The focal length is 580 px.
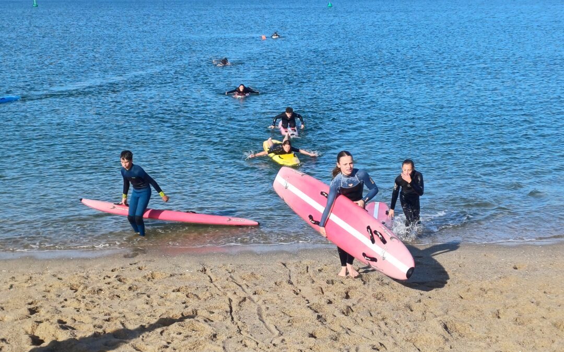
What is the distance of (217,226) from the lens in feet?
41.0

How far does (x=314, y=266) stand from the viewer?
32.9 ft

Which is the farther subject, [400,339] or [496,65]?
[496,65]

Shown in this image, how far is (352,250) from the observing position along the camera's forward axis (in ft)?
29.8

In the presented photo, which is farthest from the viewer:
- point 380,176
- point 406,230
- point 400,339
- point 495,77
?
point 495,77

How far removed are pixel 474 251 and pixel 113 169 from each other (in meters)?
10.7

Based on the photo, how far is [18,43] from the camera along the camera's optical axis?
5047 centimetres

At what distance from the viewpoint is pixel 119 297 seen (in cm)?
859

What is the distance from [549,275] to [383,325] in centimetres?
352

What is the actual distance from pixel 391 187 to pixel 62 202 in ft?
27.6

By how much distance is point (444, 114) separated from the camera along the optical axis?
24.0 metres

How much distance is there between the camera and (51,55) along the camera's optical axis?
4225 cm

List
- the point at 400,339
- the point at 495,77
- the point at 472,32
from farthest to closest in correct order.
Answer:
the point at 472,32
the point at 495,77
the point at 400,339

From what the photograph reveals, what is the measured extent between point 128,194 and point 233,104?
11935 millimetres

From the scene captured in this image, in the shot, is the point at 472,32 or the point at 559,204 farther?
the point at 472,32

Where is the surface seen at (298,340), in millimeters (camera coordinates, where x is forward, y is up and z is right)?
(7254, -2057, 212)

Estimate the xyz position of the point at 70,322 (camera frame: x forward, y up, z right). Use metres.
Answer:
(7.69, -1.94, -2.80)

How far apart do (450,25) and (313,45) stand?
27061mm

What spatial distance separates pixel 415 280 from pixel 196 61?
32.6 metres

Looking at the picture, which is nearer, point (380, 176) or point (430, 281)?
point (430, 281)

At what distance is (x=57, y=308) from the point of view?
26.6 ft

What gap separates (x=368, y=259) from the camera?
8906mm

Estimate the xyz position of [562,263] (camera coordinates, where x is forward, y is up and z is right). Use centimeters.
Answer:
(1011, -153, 489)
